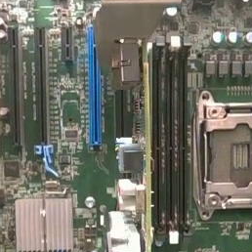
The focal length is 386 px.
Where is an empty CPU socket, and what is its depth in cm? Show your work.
Pixel: (239, 154)
Opposite edges: (239, 104), (239, 208)
Apparent size = 208 - 104 = 104 px
Actual size ≈ 8.3 cm
Depth = focal length * actual size / apparent size = 386 * 8.3 / 104 = 30.8 cm
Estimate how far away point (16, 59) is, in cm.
29.6
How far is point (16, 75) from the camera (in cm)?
29.7
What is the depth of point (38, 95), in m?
0.300
